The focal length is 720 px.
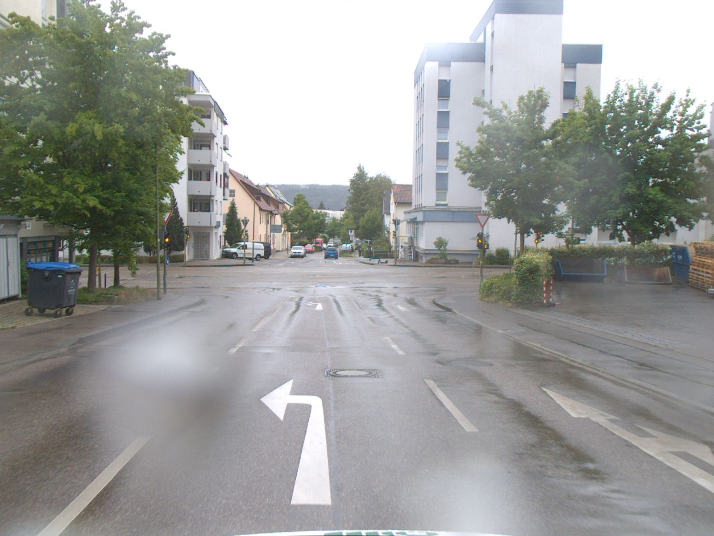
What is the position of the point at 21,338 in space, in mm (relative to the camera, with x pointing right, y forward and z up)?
(-6268, 13360, -1250)

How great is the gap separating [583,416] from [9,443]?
5570mm

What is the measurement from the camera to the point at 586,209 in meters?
38.3

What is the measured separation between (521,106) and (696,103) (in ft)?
42.8

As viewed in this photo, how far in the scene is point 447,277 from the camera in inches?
1953

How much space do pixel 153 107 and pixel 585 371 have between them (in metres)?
17.0

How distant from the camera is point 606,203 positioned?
122ft

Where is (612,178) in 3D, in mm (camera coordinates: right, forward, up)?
(13245, 37647, 4435)

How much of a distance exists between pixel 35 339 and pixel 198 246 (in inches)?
2285

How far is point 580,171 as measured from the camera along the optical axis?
37521 millimetres

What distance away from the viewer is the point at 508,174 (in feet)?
105

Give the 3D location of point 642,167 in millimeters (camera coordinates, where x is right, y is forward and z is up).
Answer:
(14879, 37754, 4991)

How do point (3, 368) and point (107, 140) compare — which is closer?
point (3, 368)

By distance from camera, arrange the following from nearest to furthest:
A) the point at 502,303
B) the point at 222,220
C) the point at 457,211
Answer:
the point at 502,303 → the point at 457,211 → the point at 222,220

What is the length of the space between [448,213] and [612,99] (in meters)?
31.6

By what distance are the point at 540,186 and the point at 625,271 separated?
205 inches

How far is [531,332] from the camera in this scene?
16.5 meters

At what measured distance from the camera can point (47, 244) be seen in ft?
109

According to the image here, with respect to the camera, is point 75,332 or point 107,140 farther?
point 107,140

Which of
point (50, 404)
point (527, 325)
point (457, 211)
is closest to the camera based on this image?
point (50, 404)

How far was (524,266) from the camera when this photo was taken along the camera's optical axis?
78.9 feet

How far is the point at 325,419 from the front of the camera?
22.8ft

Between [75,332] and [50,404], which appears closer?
[50,404]
